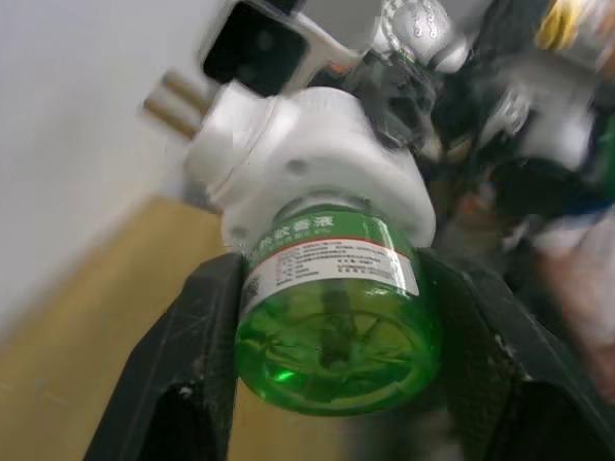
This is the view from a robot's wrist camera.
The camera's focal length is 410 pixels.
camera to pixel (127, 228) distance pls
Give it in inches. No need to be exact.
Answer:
Around 20 inches.
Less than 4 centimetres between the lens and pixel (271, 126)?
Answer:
No
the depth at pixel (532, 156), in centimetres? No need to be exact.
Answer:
24 centimetres.
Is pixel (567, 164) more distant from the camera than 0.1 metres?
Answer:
Yes
